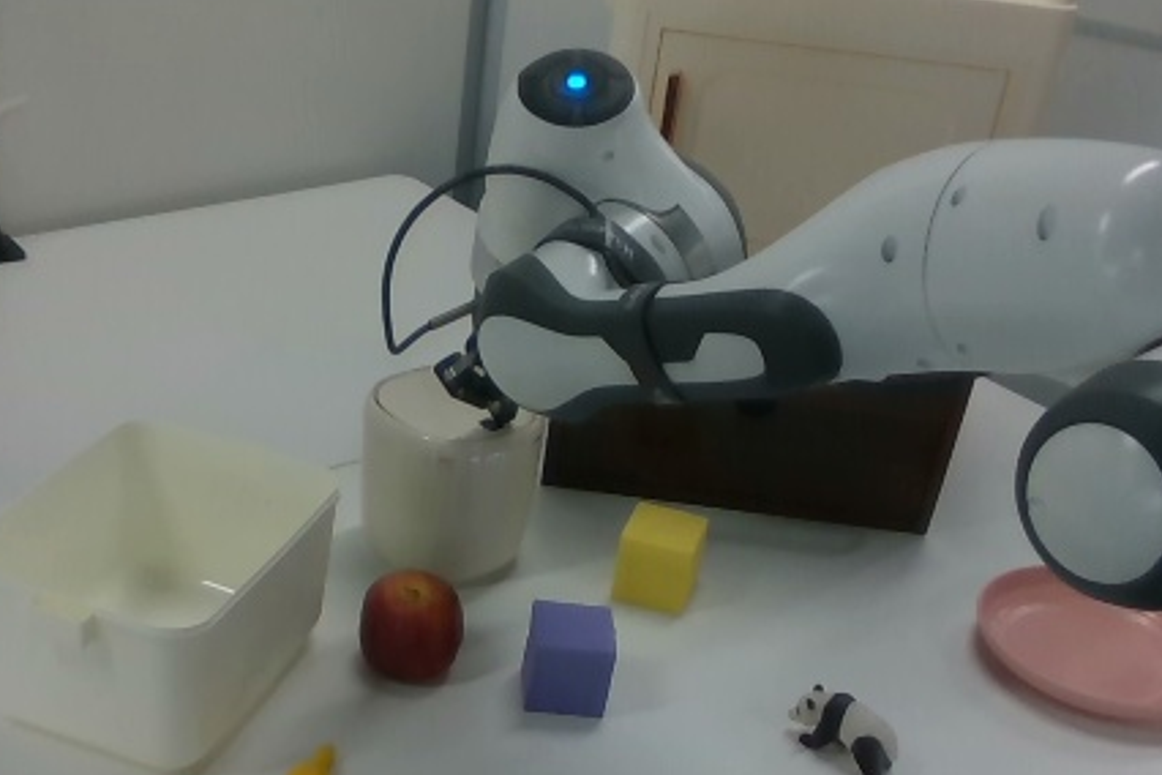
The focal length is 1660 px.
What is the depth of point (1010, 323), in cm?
75.1
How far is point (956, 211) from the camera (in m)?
0.76
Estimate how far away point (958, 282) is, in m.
0.76
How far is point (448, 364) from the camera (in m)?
1.20
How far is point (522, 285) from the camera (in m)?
0.95
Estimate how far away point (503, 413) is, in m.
1.28
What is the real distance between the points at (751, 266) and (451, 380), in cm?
38.2
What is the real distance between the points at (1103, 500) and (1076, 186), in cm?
15.3
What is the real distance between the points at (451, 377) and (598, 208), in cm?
23.3
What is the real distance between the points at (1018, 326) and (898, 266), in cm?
6.8
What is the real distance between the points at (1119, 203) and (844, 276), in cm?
13.7
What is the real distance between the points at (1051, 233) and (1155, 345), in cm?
6.8
